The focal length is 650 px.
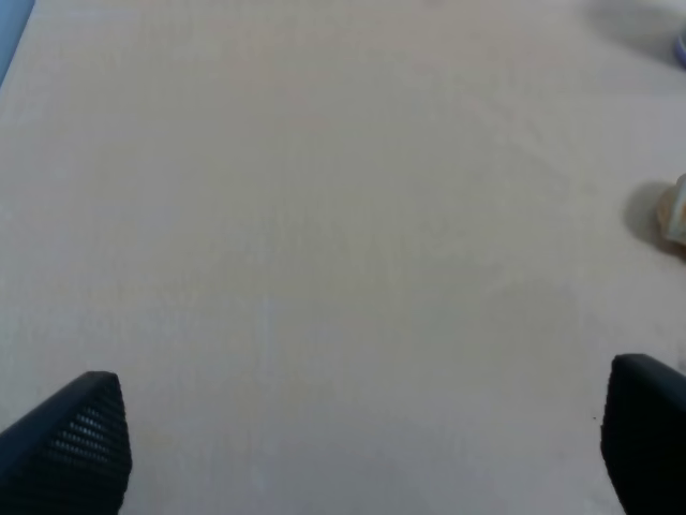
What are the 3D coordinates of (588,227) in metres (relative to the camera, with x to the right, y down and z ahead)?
(0.161, -0.020, 0.435)

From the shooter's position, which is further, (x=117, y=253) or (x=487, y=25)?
(x=487, y=25)

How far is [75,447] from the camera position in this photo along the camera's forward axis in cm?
10.0

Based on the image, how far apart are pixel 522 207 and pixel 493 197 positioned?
0.066 ft

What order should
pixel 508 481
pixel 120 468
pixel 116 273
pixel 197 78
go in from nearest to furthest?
pixel 120 468, pixel 508 481, pixel 116 273, pixel 197 78

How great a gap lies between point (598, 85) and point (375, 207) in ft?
0.68

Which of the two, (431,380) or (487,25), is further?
(487,25)

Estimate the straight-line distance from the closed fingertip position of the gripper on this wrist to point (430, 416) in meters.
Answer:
0.26

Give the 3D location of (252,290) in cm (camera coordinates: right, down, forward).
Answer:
(-5.9, 2.0, 40.9)

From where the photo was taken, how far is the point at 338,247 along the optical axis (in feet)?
1.40

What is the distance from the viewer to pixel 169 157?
46.6 cm

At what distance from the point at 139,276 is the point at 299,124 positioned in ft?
0.53

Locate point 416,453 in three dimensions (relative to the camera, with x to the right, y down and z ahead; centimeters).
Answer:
(3.8, 10.5, 35.6)

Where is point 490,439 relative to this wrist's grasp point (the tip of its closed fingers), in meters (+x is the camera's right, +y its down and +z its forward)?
(0.075, 0.071, 0.240)

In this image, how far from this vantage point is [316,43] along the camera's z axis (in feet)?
1.74

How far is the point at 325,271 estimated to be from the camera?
0.42 metres

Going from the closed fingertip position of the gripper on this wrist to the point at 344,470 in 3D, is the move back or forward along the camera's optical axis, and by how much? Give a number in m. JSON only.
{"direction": "forward", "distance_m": 0.231}

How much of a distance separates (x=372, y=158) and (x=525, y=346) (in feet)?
0.56

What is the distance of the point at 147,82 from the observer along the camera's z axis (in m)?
0.51

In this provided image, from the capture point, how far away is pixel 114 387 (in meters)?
0.12

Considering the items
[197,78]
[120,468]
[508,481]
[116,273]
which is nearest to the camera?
[120,468]

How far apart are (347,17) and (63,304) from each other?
32.1 centimetres

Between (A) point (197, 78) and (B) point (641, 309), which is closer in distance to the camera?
(B) point (641, 309)

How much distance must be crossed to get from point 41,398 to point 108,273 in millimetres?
85

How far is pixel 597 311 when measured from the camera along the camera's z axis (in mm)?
402

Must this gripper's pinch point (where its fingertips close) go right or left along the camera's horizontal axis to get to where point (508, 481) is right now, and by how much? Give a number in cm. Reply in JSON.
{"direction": "right", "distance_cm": 8.2}

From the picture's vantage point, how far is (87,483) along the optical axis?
10.4cm
